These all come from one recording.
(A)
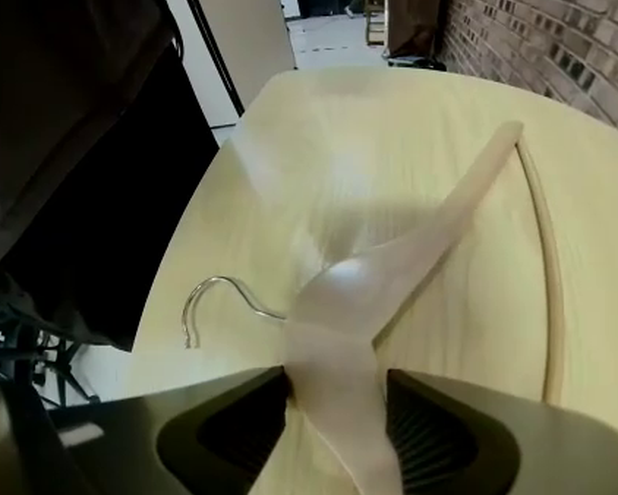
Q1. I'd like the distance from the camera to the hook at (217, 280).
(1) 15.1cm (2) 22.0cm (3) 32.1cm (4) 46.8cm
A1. 1

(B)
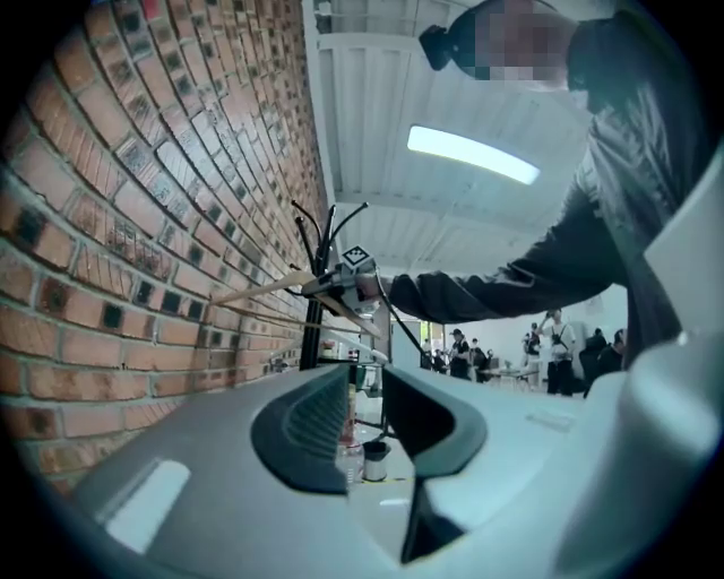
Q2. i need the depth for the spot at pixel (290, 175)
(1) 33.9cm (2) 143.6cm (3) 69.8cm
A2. 3

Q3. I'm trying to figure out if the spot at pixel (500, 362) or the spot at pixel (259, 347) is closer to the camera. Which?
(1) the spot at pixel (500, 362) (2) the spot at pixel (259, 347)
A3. 2

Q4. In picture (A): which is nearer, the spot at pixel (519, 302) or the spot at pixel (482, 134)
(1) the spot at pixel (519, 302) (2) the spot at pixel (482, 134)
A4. 1

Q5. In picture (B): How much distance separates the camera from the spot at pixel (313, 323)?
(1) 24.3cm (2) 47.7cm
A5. 2

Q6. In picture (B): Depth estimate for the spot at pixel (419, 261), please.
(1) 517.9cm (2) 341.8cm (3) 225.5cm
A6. 2

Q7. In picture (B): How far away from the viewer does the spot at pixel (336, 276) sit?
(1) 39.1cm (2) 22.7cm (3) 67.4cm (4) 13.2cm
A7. 1

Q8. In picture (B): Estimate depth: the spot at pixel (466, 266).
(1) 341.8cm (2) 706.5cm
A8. 1

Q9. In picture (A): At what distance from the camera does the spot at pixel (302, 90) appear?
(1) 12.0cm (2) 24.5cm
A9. 2

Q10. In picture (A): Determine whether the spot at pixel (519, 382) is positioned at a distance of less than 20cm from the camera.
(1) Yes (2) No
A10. 1

